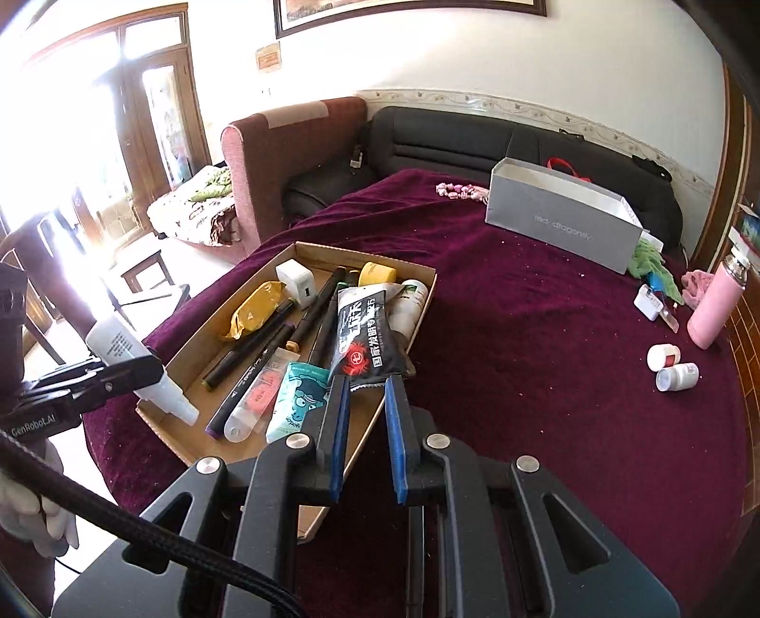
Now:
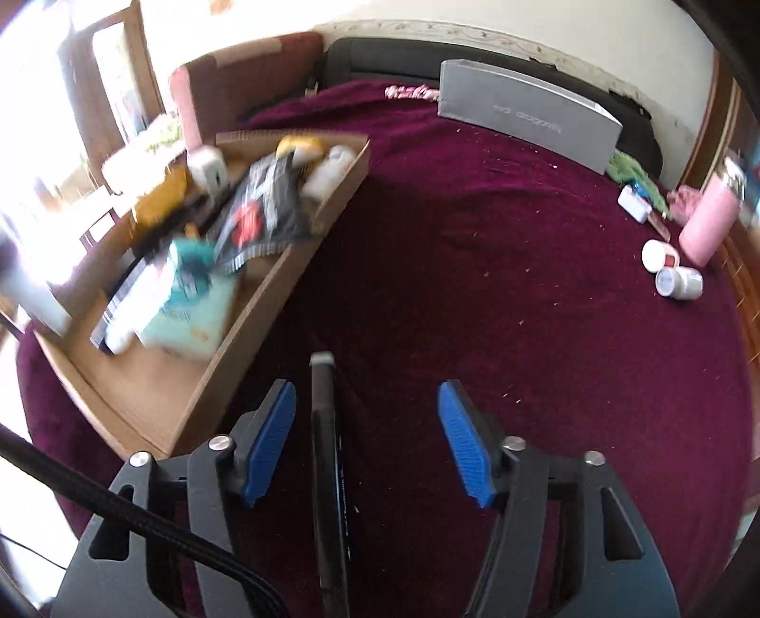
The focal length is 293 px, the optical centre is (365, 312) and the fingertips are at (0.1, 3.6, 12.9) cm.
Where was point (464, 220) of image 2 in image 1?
[507, 344]
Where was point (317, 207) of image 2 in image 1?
[407, 346]
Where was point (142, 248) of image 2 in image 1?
[243, 347]
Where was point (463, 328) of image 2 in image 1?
[501, 436]
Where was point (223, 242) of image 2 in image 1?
[334, 368]
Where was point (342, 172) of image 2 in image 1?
[419, 307]
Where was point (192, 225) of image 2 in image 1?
[294, 341]
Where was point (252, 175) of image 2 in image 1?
[345, 301]
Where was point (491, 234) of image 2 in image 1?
[527, 357]
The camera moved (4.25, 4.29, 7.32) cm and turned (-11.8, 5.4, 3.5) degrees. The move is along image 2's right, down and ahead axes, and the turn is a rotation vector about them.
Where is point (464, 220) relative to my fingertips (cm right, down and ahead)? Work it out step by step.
In image 1: (507, 344)
Lens distortion: too large to triangulate
Depth ≈ 22.6 cm
Right of the camera ≈ 8.2 cm
Down from the camera ≈ -7.6 cm
Offset = (right, down, depth) - fingertips = (8.2, -7.6, 22.6) - (0.1, 3.6, 12.9) = (8.1, -11.2, 9.7) cm
Between the fingers? no
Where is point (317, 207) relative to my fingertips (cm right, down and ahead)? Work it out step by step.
In image 1: (407, 346)
Lens distortion: too large to triangulate
Depth ≈ 19.1 cm
Right of the camera ≈ -3.3 cm
Down from the camera ≈ -7.2 cm
Offset = (right, down, depth) - fingertips = (-3.3, -7.2, 19.1) - (0.1, 3.6, 12.9) = (-3.4, -10.8, 6.2) cm
Between the fingers? no
